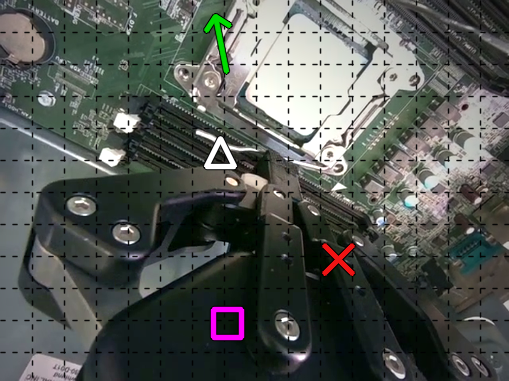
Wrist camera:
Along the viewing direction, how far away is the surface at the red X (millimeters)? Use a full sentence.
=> The camera depth at the surface at the red X is 96 mm.
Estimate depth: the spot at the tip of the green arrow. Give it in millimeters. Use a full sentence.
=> The spot at the tip of the green arrow sits 137 mm from the camera.
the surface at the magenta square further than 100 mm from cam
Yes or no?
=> no
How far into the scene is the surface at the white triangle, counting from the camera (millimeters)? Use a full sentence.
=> The distance between the camera and the surface at the white triangle comes out to 168 mm.
